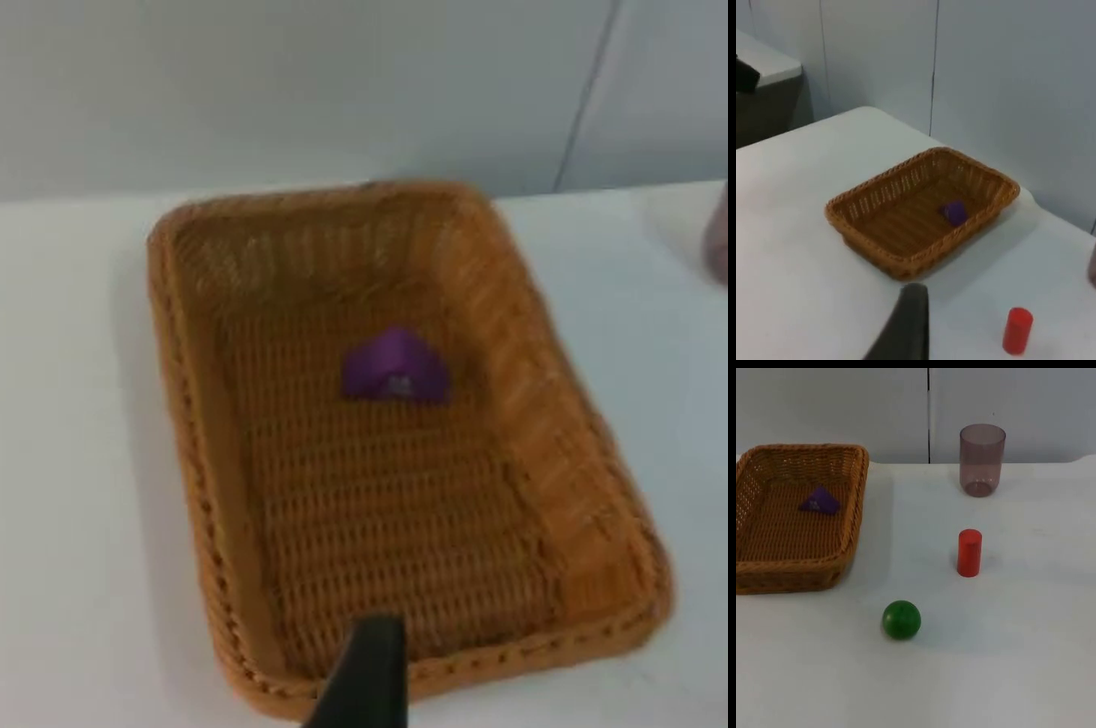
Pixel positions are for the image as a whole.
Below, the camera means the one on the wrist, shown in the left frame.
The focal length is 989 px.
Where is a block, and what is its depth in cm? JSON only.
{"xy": [394, 366], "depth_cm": 54.9}
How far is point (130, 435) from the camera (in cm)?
54.9
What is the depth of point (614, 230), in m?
0.688
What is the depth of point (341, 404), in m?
0.563
